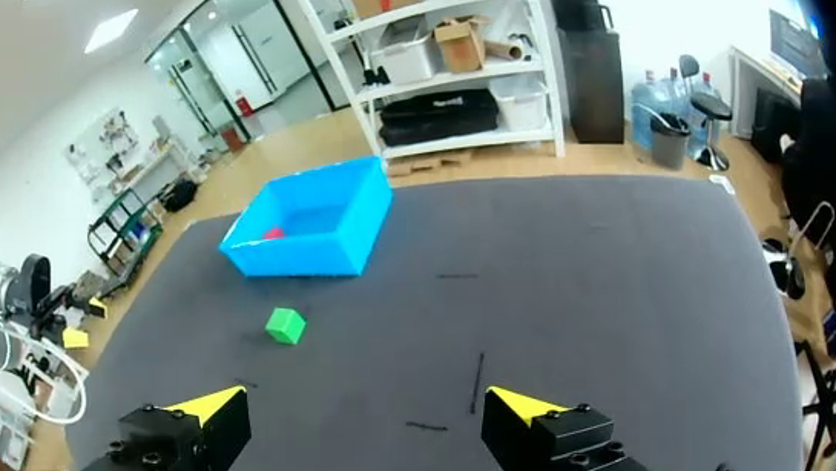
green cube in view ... YES
